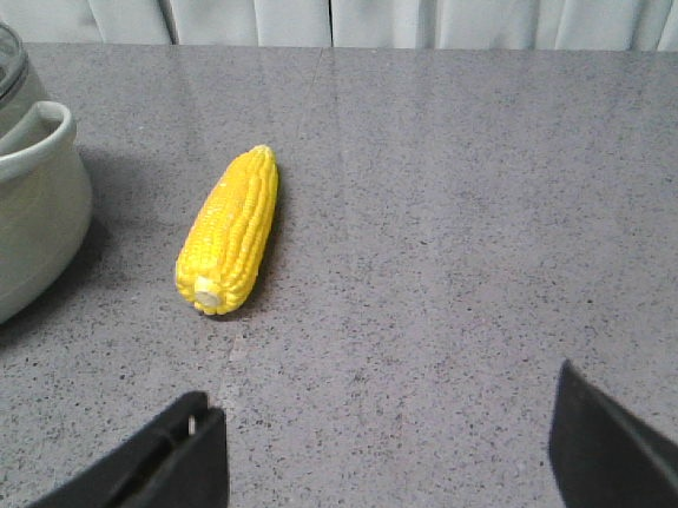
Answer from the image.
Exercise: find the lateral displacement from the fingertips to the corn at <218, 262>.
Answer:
10.4 cm left
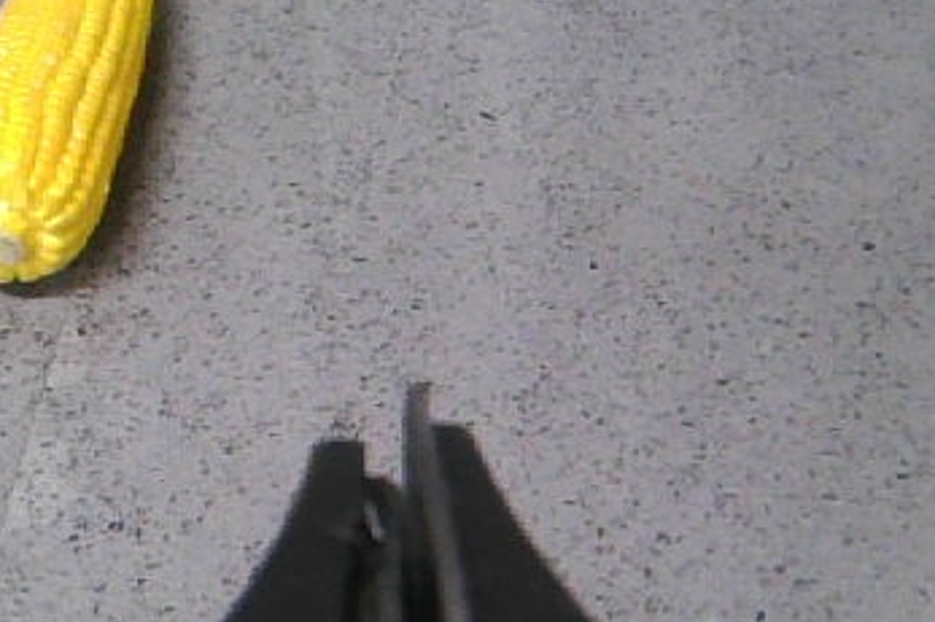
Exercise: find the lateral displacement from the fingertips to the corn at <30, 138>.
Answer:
10.2 cm left
